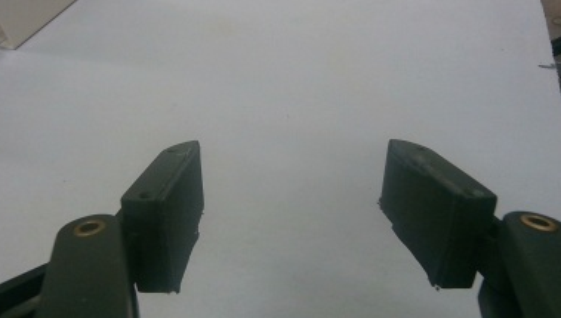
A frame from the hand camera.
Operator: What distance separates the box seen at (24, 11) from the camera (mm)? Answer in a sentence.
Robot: Looking through the camera, the box seen at (24, 11) is about 274 millimeters away.
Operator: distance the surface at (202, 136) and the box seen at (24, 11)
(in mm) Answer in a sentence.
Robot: The real-world distance between the surface at (202, 136) and the box seen at (24, 11) is approximately 217 millimeters.
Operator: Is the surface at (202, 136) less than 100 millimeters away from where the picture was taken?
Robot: No.
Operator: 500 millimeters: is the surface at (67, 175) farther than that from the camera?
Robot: No.
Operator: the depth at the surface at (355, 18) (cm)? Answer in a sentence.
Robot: From the viewpoint of this photo, the surface at (355, 18) is 28 centimeters away.
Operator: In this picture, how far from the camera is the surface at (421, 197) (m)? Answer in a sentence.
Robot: The surface at (421, 197) has a depth from the camera of 0.08 meters.
